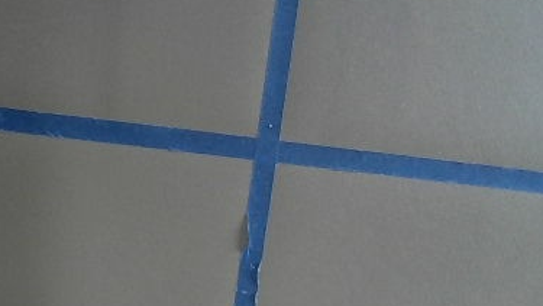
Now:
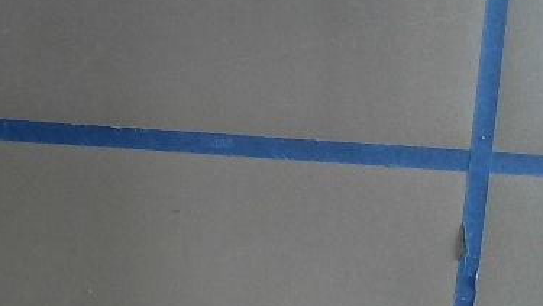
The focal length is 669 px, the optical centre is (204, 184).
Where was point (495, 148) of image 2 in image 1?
[283, 137]
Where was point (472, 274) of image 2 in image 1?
[255, 267]
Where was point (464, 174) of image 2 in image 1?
[249, 162]
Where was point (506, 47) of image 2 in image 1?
[297, 31]
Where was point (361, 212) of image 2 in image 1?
[140, 198]
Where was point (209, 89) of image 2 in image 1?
out of view
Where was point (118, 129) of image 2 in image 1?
out of view
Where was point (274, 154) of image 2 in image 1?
[48, 131]
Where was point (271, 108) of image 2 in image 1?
[46, 81]
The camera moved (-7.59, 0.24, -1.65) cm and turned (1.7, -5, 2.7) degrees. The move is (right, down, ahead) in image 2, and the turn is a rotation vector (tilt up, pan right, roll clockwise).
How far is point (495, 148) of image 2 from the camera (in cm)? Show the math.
In image 1: (283, 137)
Lens distortion: small
With the camera's turn undone = (283, 137) rotated by (-1.7, 5, -2.7) degrees = (341, 151)
Parallax in x = 341 - 495 = -154 px
Pixels from centre = 341 - 204 = 137 px
Depth = (focal length * move right - pixels from centre * move ahead) / parallax = (669 * (-7.59) - 137 * (-1.65)) / (-154) = (-5077.71 - (-226.05)) / (-154) = -4851.66 / (-154) = 31.5 cm
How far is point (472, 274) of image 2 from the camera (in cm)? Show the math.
In image 1: (255, 267)
Lens distortion: small
With the camera's turn undone = (255, 267) rotated by (-1.7, 5, -2.7) degrees = (319, 284)
Parallax in x = 319 - 472 = -153 px
Pixels from centre = 319 - 204 = 115 px
Depth = (focal length * move right - pixels from centre * move ahead) / parallax = (669 * (-7.59) - 115 * (-1.65)) / (-153) = (-5077.71 - (-189.75)) / (-153) = -4887.96 / (-153) = 31.9 cm
